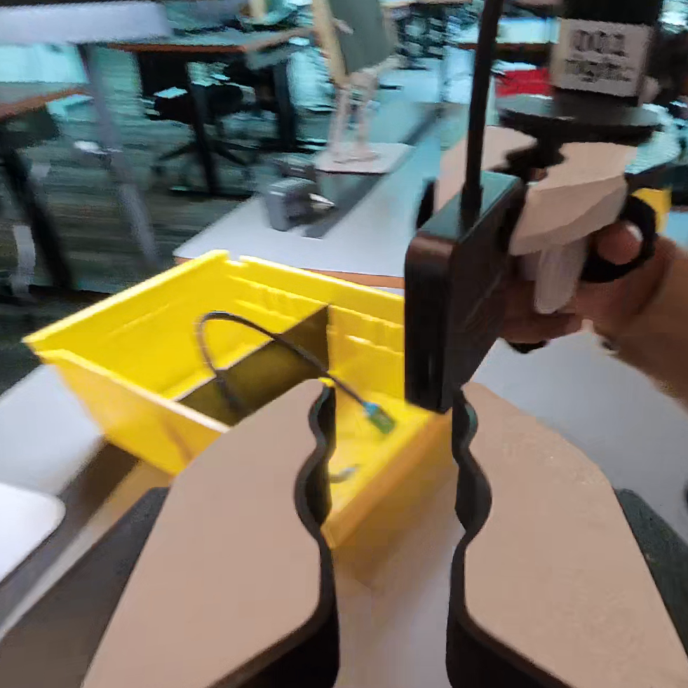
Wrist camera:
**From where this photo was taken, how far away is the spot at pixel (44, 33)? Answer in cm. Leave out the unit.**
67.0

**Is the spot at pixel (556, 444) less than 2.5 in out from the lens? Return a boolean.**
False

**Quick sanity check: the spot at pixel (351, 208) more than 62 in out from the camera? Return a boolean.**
False

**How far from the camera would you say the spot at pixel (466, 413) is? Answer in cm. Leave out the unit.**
11.2

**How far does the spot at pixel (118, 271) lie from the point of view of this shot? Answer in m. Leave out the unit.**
2.742

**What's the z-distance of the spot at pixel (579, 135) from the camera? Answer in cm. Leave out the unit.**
24.5

